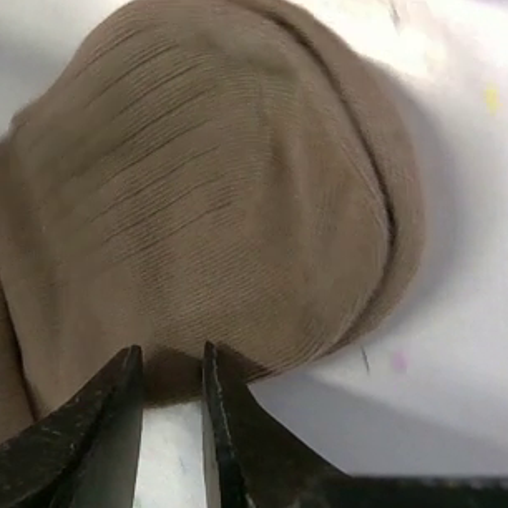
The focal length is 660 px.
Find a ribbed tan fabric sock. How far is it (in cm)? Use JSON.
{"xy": [208, 181], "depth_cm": 13.3}
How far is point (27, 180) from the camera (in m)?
0.16
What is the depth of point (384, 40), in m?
0.12
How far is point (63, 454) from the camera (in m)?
0.09
